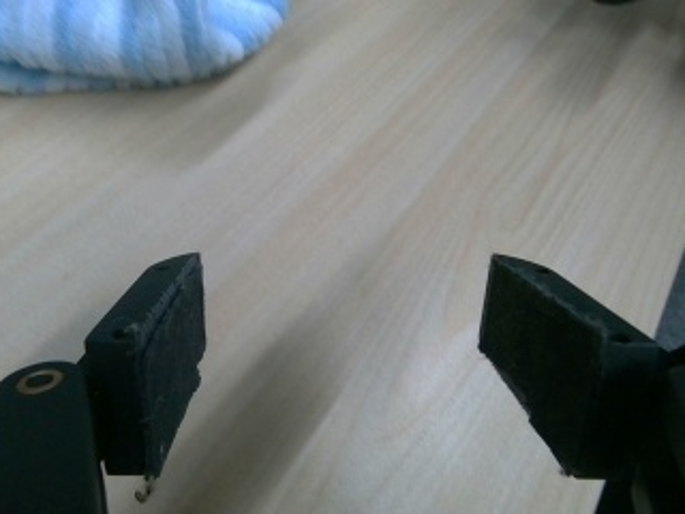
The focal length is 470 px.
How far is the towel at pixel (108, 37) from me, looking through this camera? 12.9 centimetres
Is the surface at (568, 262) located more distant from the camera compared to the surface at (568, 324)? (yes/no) yes
